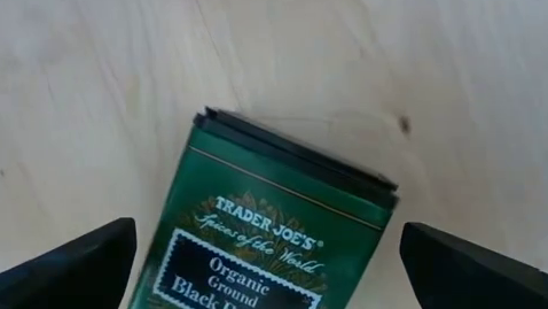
For the fingers to point straight at the dark green rectangular spice tin at pixel (259, 269), how much horizontal and vertical travel is needed?
0.004 m to the left, 0.001 m down
